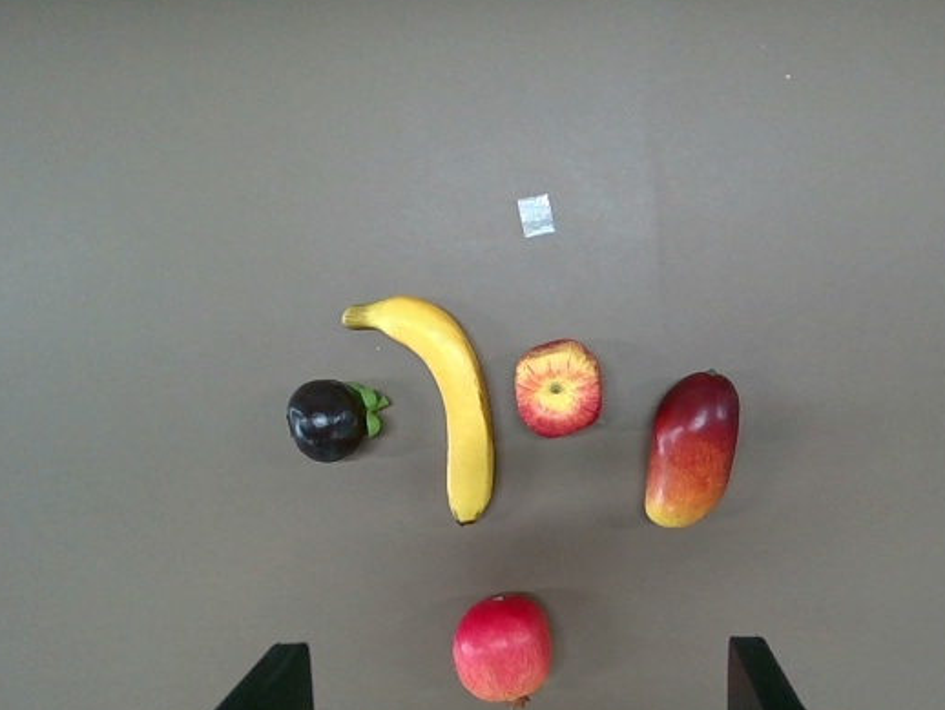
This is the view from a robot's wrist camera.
In the wrist camera view, aligning the jaws with the dark-red mango-like fruit located at [695, 422] takes a move of 4 in to the right and 0 in up.
Ignoring sideways offset, the long yellow banana is ahead of the fingertips along the approach axis by 15 in.
The separation between the fingertips and the apple located at [557, 373] measures 14 in.
The approach depth from the fingertips to the dark-red mango-like fruit located at [695, 422] is about 14 in.
With respect to the fingers, the long yellow banana is located on the left.
